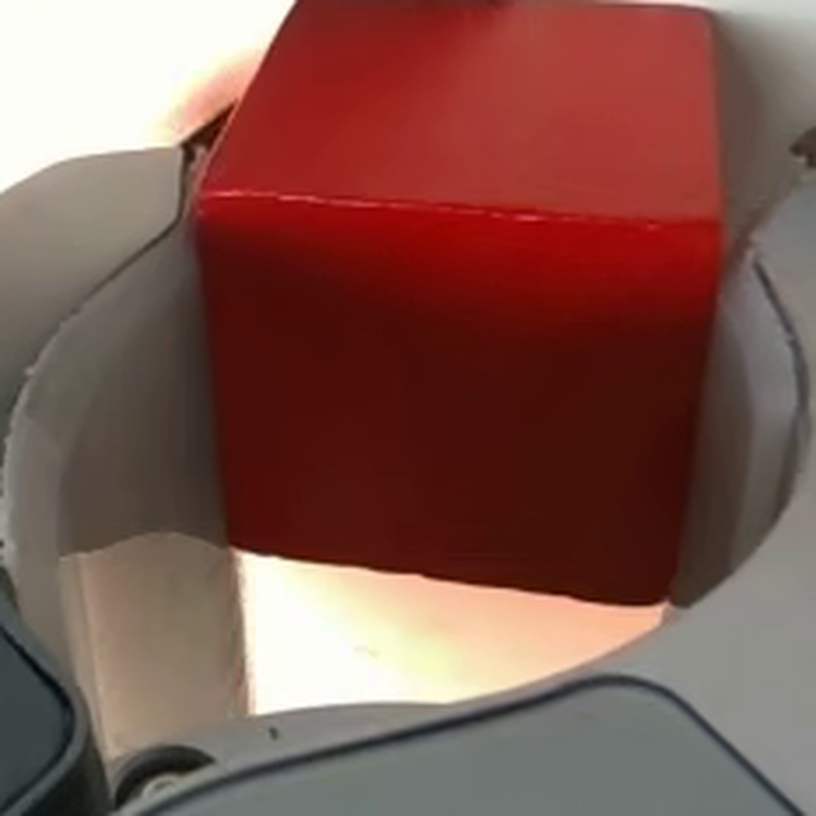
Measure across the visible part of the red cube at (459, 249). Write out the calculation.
Real size ≈ 5.3 cm
Endpoints: (446, 579), (470, 2)
Size in the image = √((470 − 446)² + (579 − 2)²) = 577 px
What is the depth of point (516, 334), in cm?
10.3
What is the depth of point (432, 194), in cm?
10.1
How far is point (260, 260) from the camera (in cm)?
10.5
